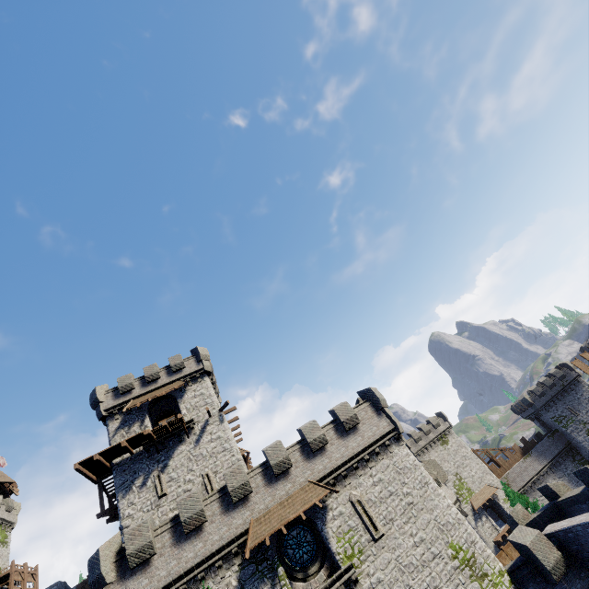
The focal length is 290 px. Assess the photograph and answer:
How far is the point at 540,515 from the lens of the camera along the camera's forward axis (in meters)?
21.3

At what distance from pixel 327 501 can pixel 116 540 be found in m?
12.8

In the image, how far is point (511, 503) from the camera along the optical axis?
33.4 meters

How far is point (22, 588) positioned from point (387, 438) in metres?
60.4

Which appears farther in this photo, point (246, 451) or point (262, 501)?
point (246, 451)

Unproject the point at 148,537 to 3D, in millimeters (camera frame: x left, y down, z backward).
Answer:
(8374, 13974, -16906)

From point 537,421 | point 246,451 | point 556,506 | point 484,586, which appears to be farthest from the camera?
point 537,421

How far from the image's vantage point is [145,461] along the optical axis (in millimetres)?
25469

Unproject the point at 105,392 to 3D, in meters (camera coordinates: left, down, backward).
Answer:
(18.90, 9.80, -29.44)

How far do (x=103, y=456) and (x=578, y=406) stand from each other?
73.3 meters

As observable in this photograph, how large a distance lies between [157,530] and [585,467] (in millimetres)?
26834

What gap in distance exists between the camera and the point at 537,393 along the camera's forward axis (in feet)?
182

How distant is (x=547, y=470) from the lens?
167ft

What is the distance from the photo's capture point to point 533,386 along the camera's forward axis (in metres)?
56.7

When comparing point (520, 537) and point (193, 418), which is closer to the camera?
point (520, 537)

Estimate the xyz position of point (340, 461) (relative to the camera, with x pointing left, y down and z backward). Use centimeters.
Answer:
(-320, 1174, -2070)

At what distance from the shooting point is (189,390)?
30.4 metres

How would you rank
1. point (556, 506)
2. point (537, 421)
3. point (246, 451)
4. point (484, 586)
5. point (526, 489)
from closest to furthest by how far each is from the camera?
1. point (484, 586)
2. point (556, 506)
3. point (246, 451)
4. point (526, 489)
5. point (537, 421)

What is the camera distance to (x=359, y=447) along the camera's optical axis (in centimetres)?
2142

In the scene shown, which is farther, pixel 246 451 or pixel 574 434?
pixel 574 434

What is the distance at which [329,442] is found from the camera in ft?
70.9

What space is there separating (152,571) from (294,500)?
28.1 ft

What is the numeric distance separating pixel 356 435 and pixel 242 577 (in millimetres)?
10760
